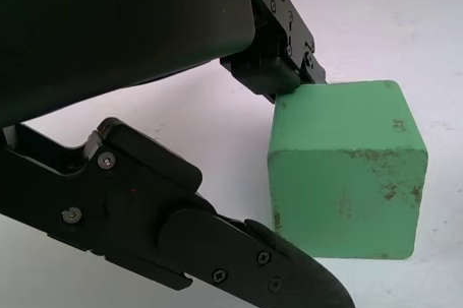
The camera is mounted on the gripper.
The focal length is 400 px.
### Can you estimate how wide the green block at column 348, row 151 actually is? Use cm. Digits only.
4.2

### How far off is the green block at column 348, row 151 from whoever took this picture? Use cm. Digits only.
10.7

